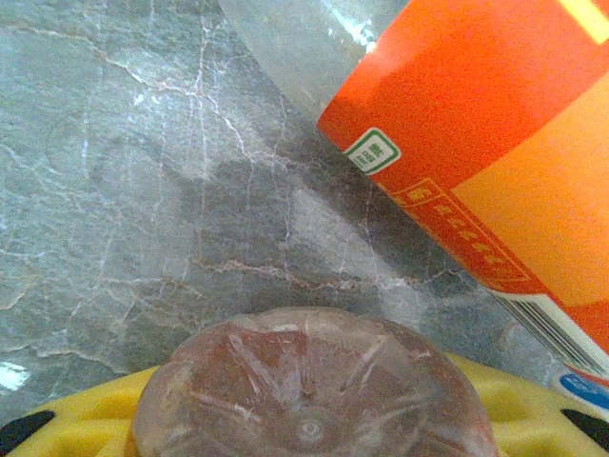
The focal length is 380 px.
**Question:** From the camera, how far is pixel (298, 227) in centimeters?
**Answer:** 10

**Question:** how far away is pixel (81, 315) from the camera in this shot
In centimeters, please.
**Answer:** 9

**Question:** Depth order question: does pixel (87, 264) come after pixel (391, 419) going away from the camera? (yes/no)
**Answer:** Yes.

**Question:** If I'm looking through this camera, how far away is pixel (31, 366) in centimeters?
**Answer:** 9

